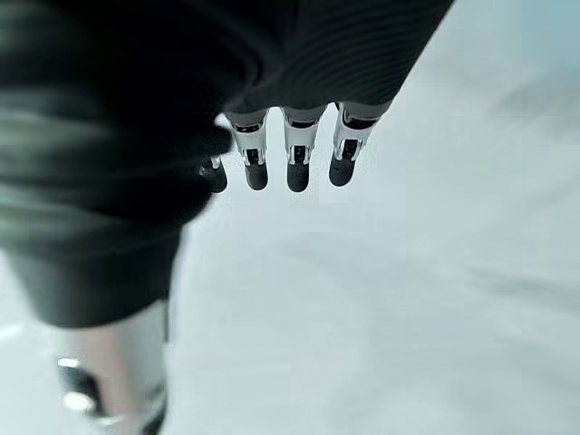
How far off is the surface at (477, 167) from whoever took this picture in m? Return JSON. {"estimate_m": 0.356}
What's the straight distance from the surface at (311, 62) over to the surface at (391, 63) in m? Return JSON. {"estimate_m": 0.023}
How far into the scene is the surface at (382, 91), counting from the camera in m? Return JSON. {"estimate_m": 0.091}
